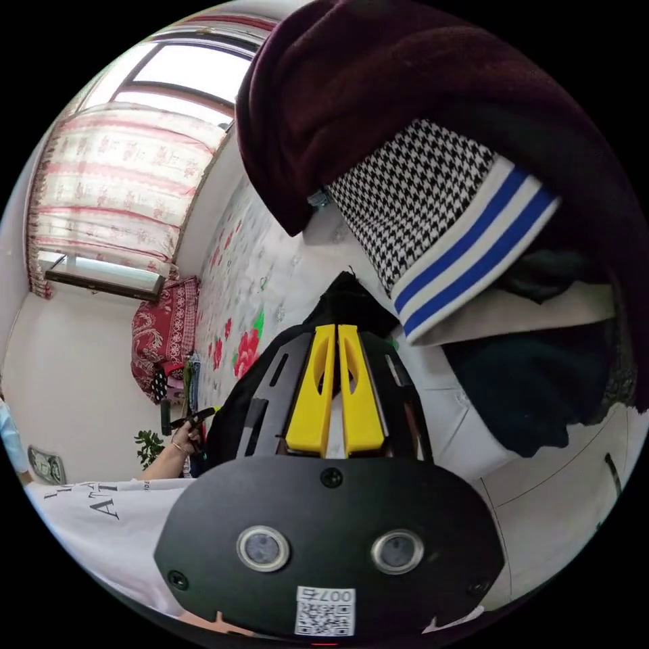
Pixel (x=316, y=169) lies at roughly 226 mm from the camera.
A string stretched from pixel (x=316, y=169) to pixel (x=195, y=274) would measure 2249 mm.
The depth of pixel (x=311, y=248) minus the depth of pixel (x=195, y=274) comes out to -1510 mm.
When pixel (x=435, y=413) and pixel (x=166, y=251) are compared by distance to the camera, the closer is pixel (x=435, y=413).
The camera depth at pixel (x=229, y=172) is 1234 mm.
